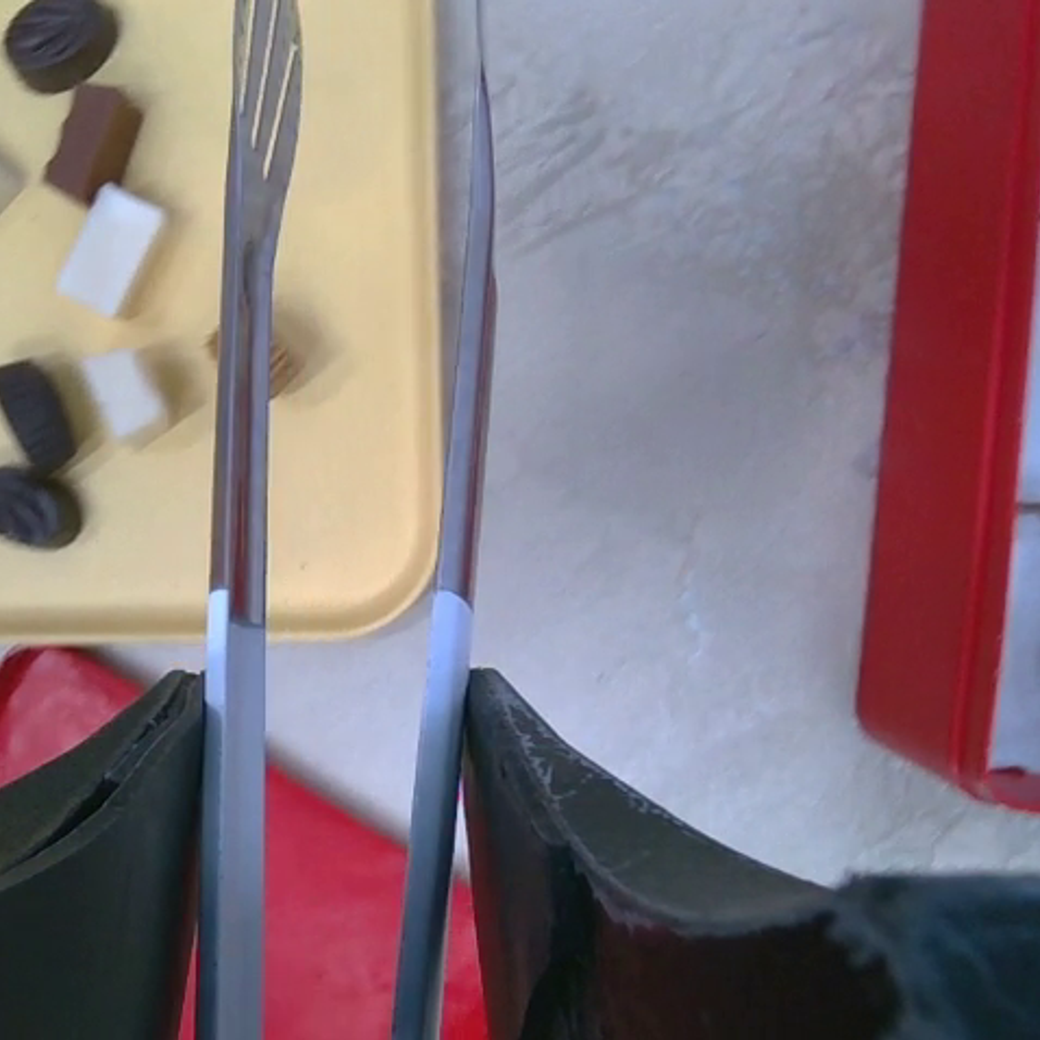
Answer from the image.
(1) In this picture, how far from the camera is the white block located at 114,244? Round it.
Solution: roughly 0.28 m
(2) How long is the dark brown chocolate located at 101,125, as best you can tell? Round it.
Solution: roughly 0.03 m
(3) How wide does the hand have to open to take the white block located at 114,244? Round it.
Solution: roughly 0.02 m
(4) Before I do anything, I need to know how wide the dark brown chocolate located at 101,125 is. Round it.
Solution: roughly 0.02 m
(5) What's the camera's distance to the dark brown chocolate located at 101,125? Round it.
Solution: roughly 0.27 m
